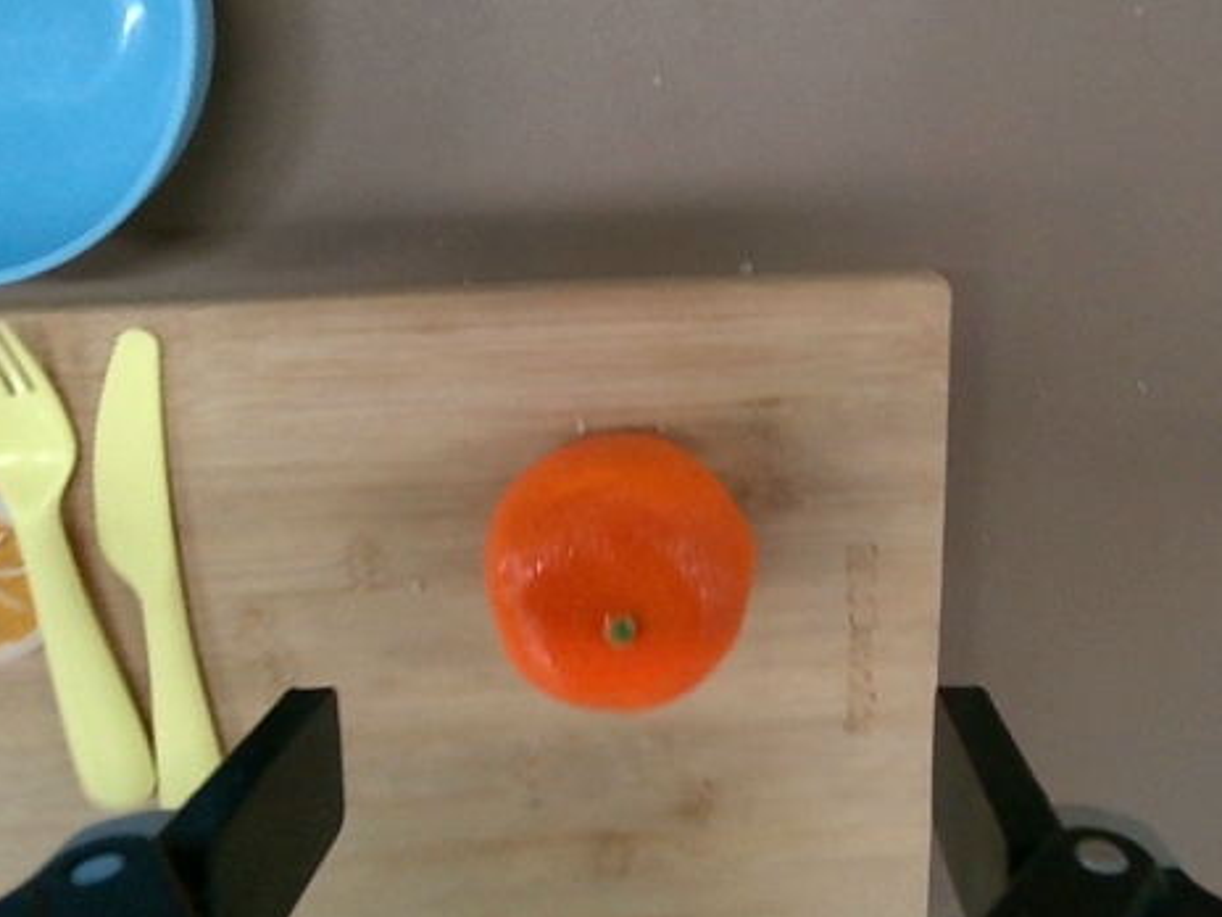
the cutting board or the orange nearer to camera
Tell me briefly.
The orange.
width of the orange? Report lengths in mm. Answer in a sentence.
I'd put it at 71 mm.
